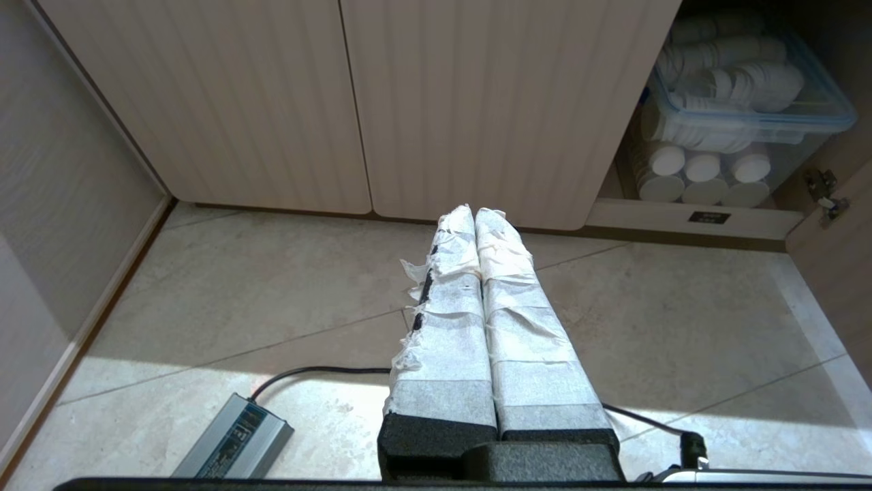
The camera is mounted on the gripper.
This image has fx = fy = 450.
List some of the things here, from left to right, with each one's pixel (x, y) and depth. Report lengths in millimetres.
- silver metal power adapter: [244, 439], 659 mm
- beige wooden cabinet: [248, 103], 714 mm
- beige wooden cabinet: [522, 108], 680 mm
- clear plastic storage box: [738, 101], 782 mm
- beige wooden cabinet: [834, 260], 779 mm

